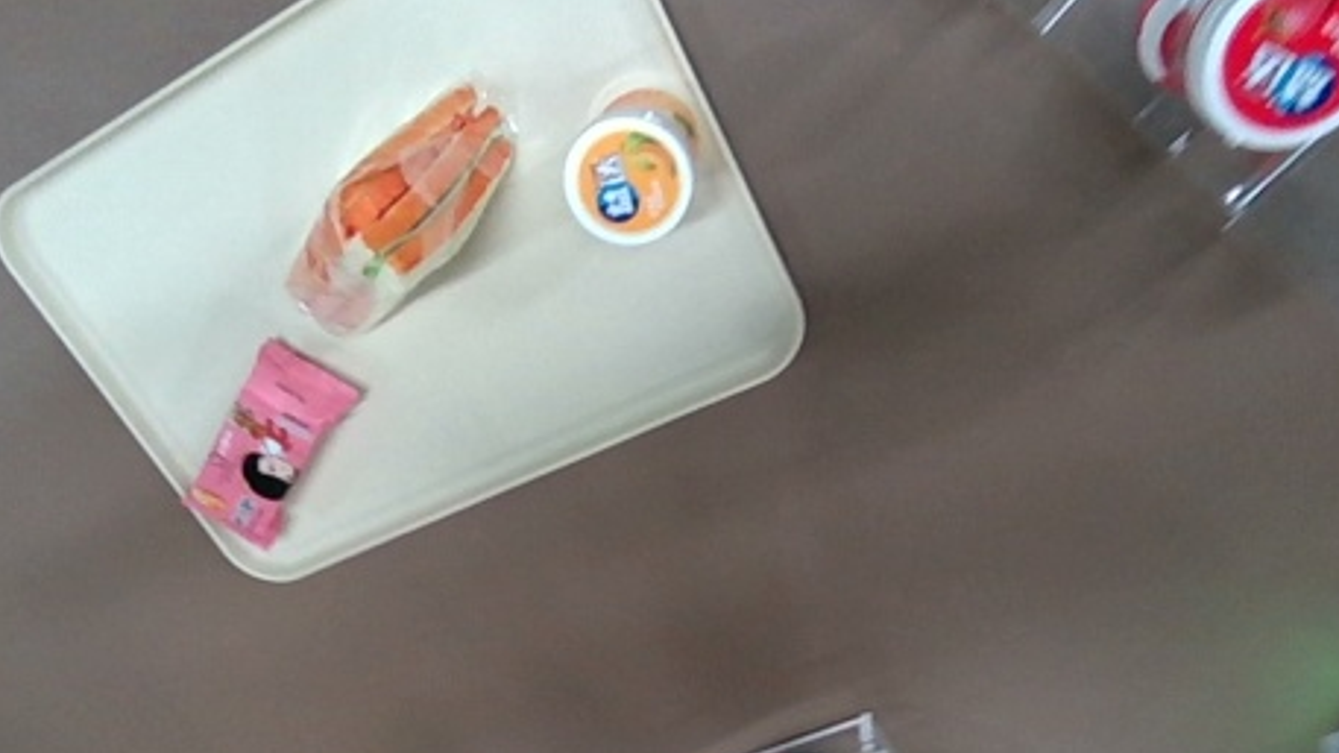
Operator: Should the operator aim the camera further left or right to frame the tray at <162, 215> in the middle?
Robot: Left.
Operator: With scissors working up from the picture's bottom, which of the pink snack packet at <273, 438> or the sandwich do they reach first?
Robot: The pink snack packet.
